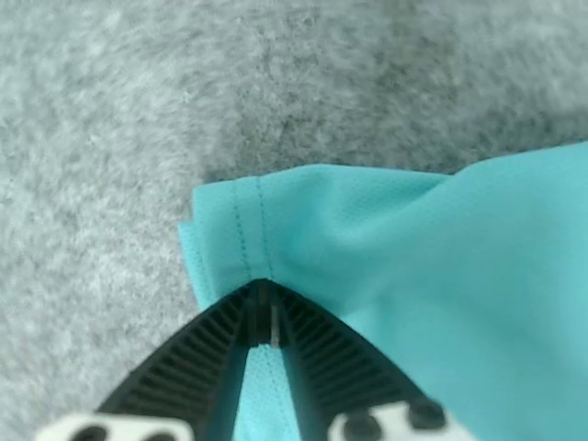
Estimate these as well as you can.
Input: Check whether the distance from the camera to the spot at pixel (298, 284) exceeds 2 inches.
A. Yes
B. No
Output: A. Yes
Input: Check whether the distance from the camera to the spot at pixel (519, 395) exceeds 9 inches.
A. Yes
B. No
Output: B. No
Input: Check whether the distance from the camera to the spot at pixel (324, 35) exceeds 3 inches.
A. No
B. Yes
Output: B. Yes
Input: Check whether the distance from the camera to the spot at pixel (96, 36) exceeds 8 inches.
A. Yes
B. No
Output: B. No
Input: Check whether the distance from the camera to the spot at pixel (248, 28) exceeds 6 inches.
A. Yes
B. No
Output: B. No
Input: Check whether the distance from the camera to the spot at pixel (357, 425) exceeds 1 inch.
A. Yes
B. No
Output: A. Yes
